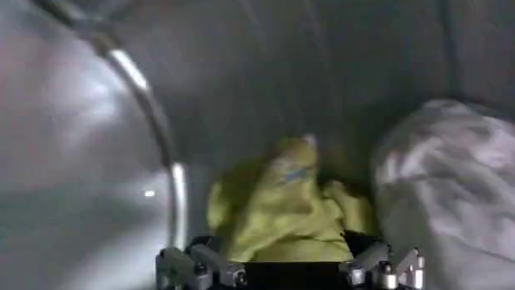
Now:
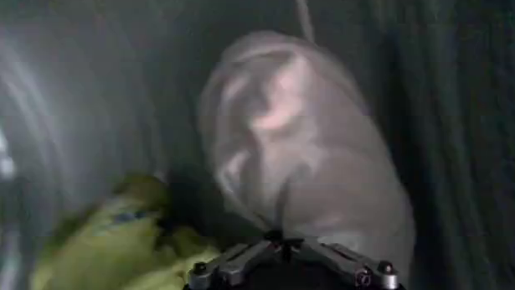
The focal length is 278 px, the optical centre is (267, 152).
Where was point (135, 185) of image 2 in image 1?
[292, 148]
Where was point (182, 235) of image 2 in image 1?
[336, 189]
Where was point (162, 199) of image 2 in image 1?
[313, 159]
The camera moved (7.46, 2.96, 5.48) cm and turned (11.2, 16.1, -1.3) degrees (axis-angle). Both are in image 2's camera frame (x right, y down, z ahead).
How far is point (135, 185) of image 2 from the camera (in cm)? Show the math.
In image 1: (292, 148)
Lens distortion: small
Corrected for the turn = (292, 148) rotated by (-11.2, -16.1, 1.3) degrees = (212, 203)
Shift in x = 212 - 135 = 77 px
Pixels from centre = 212 - 267 = -55 px
Depth = (focal length * move right - pixels from centre * move ahead) / shift = (278 * 7.46 - (-55) * 5.48) / 77 = (2073.88 - (-301.4)) / 77 = 2375.28 / 77 = 30.8 cm
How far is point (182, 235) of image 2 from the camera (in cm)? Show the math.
In image 1: (336, 189)
Lens distortion: small
Corrected for the turn = (336, 189) rotated by (-11.2, -16.1, 1.3) degrees = (256, 246)
Shift in x = 256 - 182 = 74 px
Pixels from centre = 256 - 267 = -11 px
Depth = (focal length * move right - pixels from centre * move ahead) / shift = (278 * 7.46 - (-11) * 5.48) / 74 = (2073.88 - (-60.28)) / 74 = 2134.16 / 74 = 28.8 cm
